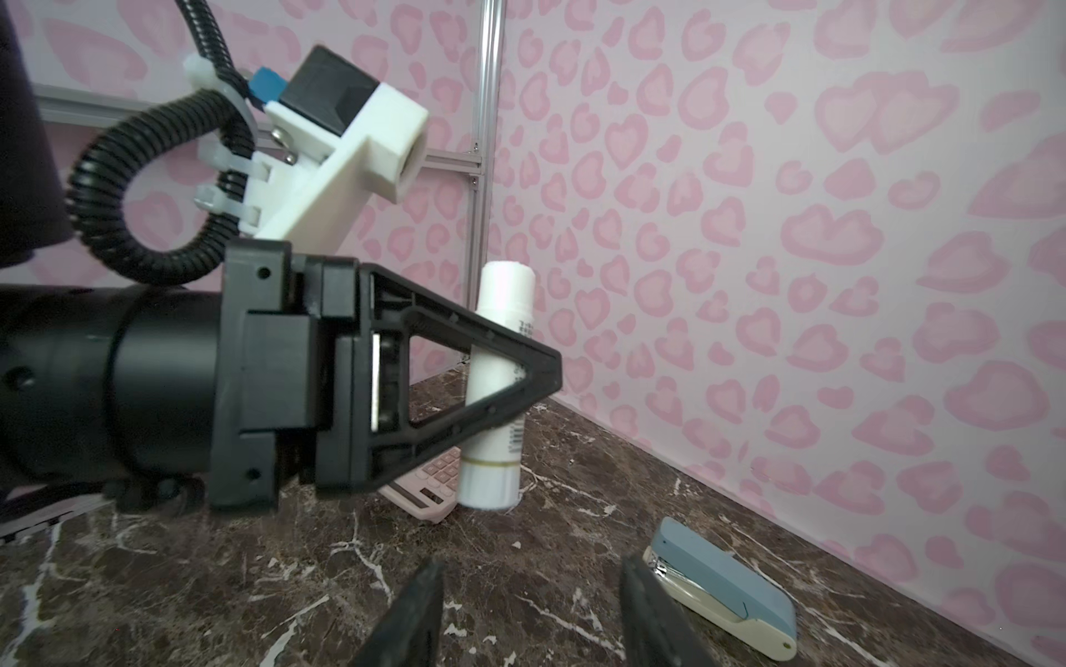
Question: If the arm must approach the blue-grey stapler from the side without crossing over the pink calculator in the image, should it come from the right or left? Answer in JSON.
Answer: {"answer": "right"}

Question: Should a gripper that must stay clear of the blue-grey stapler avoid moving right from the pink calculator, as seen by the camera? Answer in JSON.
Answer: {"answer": "yes"}

